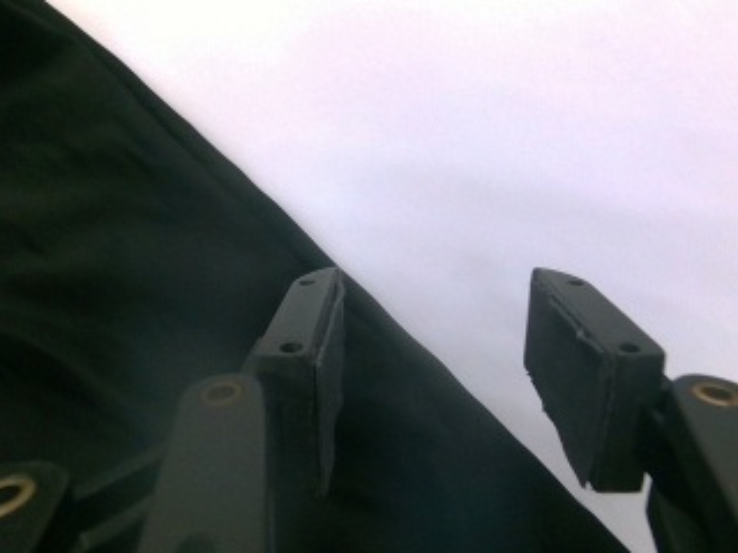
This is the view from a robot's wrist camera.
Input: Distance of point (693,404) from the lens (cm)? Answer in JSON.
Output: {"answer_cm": 6.3}
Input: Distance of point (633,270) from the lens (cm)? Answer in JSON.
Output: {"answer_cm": 15.7}
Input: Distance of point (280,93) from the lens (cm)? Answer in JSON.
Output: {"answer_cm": 21.0}
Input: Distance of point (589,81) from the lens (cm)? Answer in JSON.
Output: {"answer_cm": 20.4}
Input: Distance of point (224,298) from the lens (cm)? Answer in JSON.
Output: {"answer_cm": 17.1}
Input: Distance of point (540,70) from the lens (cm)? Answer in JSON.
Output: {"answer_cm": 20.9}
